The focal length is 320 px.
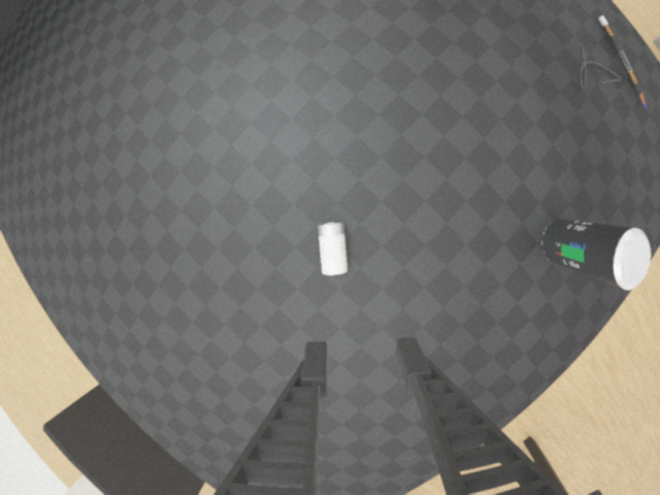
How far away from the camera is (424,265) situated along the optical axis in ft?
1.085

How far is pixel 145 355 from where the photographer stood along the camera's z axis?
38.7cm

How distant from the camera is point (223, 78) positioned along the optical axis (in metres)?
0.323

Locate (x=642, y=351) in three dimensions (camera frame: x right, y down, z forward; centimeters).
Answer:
(179.3, 59.4, 111.0)

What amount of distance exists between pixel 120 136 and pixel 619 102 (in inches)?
26.93

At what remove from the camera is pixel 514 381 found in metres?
0.339

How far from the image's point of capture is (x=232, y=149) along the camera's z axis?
33.4 cm

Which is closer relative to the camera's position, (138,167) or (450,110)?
(450,110)

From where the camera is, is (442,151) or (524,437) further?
(524,437)

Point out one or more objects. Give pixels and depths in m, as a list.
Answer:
- pen (623, 58): 0.250 m
- battery (332, 248): 0.312 m
- can (599, 251): 0.205 m

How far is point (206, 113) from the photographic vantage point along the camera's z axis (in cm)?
33.1

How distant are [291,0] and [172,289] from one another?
0.389 m

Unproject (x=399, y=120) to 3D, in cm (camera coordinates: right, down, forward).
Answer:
(7.4, -13.5, 31.2)

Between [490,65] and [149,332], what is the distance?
1.812 ft

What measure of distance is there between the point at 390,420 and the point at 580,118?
0.455 m

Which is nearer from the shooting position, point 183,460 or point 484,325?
point 484,325

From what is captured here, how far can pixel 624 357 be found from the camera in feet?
3.704

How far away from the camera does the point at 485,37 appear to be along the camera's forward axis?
285mm
